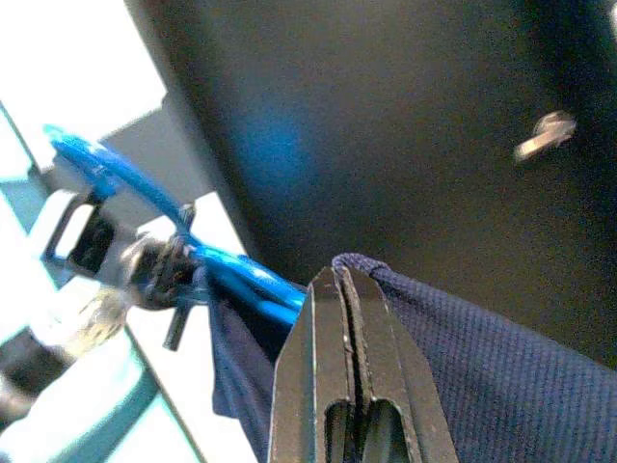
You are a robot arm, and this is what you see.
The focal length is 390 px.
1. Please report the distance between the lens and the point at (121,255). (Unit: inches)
Around 11.2 in
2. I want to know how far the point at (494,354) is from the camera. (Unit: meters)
Around 0.093 m
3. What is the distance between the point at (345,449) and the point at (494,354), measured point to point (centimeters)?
Around 4.8 cm
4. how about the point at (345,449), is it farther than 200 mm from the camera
No
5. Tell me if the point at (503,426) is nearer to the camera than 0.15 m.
Yes
